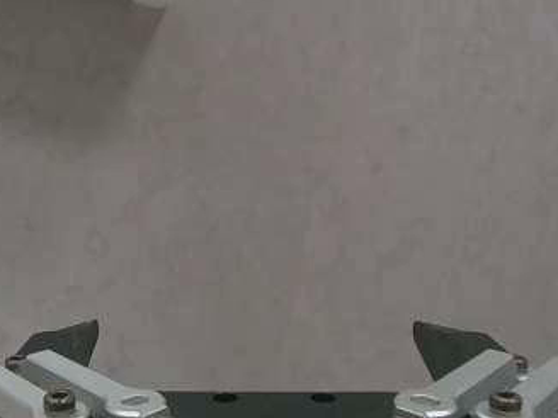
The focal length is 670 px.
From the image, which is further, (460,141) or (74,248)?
(460,141)

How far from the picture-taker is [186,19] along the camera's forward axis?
1.784ft

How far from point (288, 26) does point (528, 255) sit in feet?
1.131

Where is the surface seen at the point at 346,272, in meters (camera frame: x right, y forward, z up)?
(0.061, 0.641, -0.060)

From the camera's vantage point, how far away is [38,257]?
0.547 m

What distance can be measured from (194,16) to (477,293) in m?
0.393

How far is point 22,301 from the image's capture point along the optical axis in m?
0.551

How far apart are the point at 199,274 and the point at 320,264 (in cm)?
11.6

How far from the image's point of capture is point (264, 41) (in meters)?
0.568

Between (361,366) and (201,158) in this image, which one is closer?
(201,158)

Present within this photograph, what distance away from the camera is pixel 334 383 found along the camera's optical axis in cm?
66.9

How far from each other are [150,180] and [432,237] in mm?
282

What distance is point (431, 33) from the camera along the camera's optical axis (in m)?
0.615

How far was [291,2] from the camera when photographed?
56.9 cm

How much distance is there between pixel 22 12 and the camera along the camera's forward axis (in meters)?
0.502

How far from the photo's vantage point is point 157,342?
59.7cm

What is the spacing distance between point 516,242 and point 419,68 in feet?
0.687

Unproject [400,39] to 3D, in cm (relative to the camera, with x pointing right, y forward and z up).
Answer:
(10.9, 60.7, 15.5)

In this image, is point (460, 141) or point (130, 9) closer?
point (130, 9)

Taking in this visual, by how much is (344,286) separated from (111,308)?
22.1cm

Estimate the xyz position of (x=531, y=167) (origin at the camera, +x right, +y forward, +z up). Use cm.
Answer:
(24.9, 67.8, 4.2)
